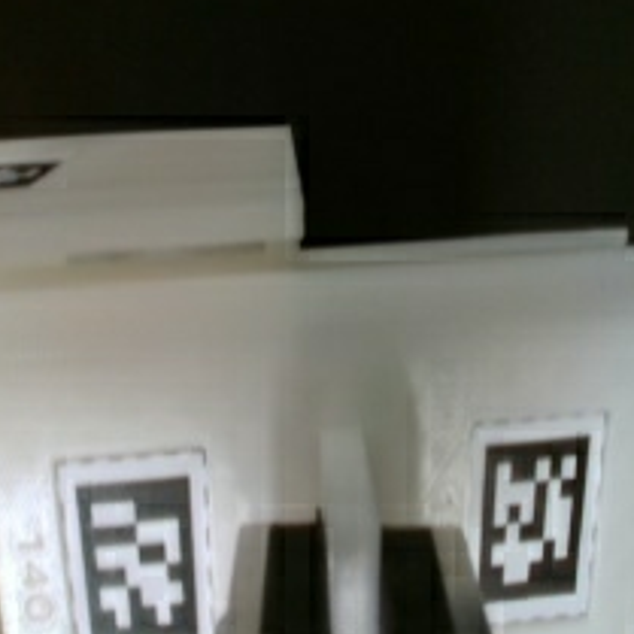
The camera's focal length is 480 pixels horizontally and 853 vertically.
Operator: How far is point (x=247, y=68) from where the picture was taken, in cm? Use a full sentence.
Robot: The distance between the lens and point (x=247, y=68) is 12.6 cm.
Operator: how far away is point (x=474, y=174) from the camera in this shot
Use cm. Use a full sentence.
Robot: Relative to the camera, point (x=474, y=174) sits at a depth of 13.7 cm.
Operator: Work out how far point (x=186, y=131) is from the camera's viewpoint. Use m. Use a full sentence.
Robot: Looking through the camera, point (x=186, y=131) is about 0.128 m away.
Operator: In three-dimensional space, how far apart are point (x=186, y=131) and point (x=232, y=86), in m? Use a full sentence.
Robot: The distance from point (x=186, y=131) to point (x=232, y=86) is 0.014 m.
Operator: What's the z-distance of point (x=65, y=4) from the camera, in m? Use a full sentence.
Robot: The camera sees point (x=65, y=4) at a depth of 0.120 m.
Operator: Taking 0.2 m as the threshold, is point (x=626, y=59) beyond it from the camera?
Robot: No.
